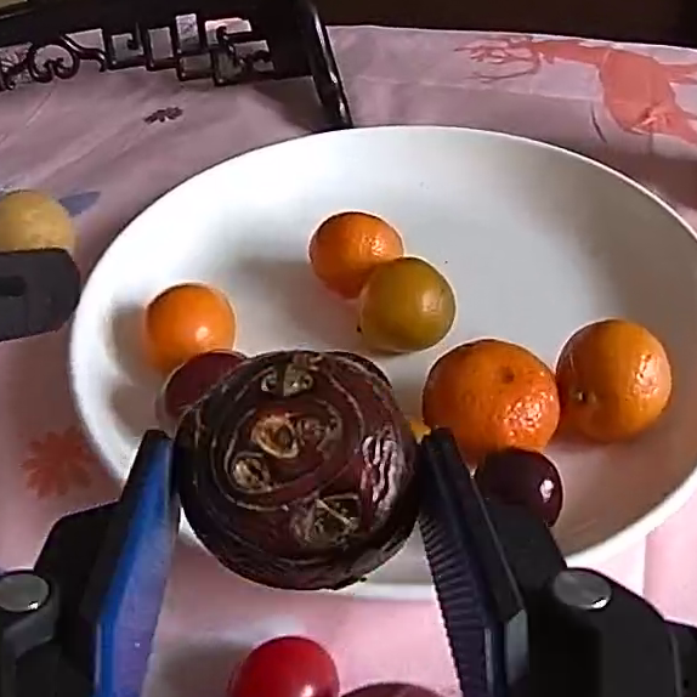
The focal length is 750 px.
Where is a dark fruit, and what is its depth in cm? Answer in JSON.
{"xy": [300, 468], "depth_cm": 10.9}
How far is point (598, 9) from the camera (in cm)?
100.8
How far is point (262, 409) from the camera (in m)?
0.11
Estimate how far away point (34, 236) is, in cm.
16.5
